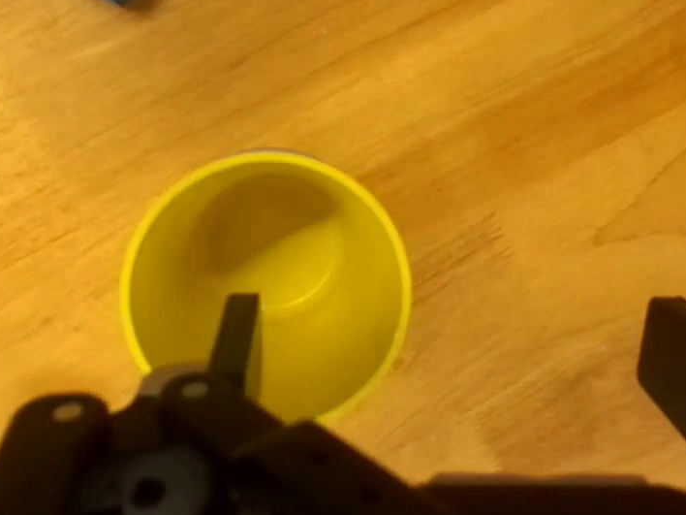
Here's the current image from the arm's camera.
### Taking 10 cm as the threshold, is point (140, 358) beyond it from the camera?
Yes.

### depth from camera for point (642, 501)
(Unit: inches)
About 3.7 in.

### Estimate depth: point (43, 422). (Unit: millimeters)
Maybe 103 mm.

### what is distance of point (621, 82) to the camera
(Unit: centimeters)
Estimated at 31.3 cm.

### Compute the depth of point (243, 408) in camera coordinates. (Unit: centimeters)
Close to 11.0 cm.

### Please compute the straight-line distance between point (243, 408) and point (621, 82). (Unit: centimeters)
Close to 26.4 cm.

